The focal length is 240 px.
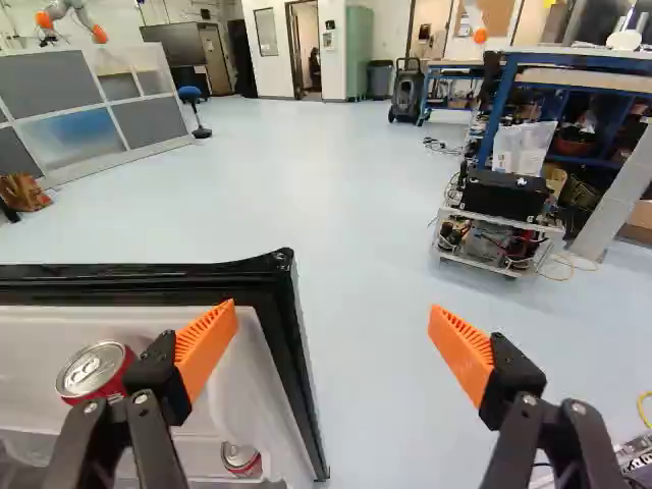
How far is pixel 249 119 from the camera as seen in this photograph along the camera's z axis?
4870 mm

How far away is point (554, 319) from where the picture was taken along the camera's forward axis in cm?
108.5

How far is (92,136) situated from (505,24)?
745.3cm

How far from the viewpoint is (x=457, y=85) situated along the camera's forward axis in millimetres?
4012

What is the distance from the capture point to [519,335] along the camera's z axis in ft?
3.361

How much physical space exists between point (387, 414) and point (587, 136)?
2118mm

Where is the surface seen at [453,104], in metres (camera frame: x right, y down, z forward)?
(1.881, -2.384, 3.841)

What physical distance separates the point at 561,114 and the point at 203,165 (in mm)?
3285

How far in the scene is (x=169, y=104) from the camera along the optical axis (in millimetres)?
3182

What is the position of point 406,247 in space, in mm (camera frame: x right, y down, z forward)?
(450, -45, 1538)

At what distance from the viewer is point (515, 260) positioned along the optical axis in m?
1.192

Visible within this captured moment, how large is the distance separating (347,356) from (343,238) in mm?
826

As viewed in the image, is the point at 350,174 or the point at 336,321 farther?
the point at 350,174

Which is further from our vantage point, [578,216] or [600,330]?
[578,216]

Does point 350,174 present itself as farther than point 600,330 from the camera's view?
Yes

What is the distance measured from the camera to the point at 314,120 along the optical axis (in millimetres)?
4661

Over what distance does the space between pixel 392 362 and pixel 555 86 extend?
1.891m

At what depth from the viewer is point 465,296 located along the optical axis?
1204mm

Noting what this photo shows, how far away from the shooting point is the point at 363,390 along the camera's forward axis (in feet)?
2.835

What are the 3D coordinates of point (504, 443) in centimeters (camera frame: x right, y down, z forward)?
(6.2, 6.9, 8.7)

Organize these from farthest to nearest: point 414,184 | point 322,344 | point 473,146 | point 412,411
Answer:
point 473,146, point 414,184, point 322,344, point 412,411

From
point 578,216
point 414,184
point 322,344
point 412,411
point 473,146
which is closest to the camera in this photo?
point 412,411

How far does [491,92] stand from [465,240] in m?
2.683
